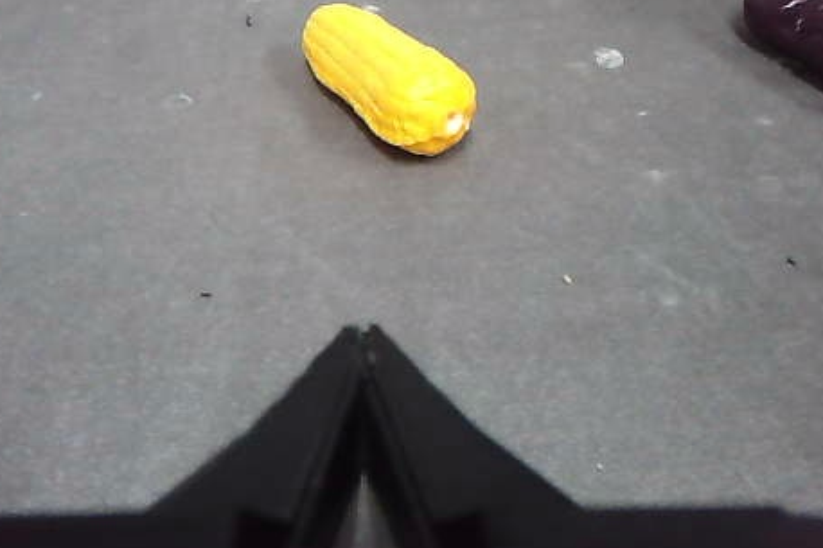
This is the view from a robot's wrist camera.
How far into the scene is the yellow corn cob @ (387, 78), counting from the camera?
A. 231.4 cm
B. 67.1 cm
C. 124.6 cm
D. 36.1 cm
D.
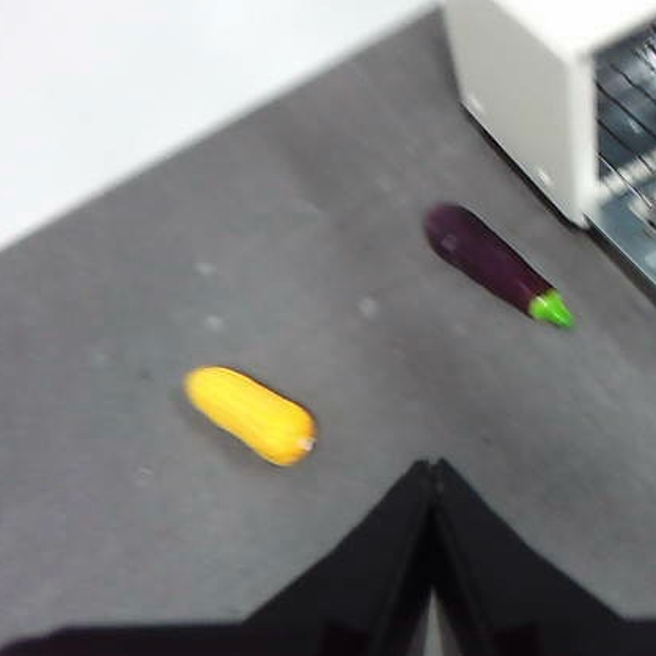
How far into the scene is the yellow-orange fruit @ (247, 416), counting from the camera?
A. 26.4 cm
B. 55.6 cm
B.
